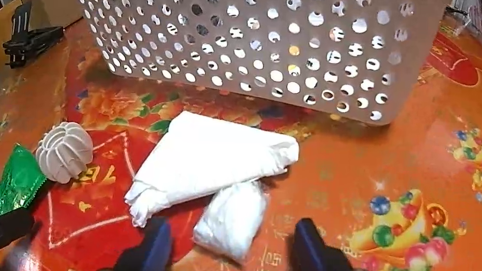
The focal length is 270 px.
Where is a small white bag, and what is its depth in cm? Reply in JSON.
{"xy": [231, 221], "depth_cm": 11.8}
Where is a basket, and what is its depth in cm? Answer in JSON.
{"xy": [257, 28], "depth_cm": 14.0}
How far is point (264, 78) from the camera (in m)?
0.170
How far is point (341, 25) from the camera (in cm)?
11.8
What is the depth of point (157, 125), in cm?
20.1
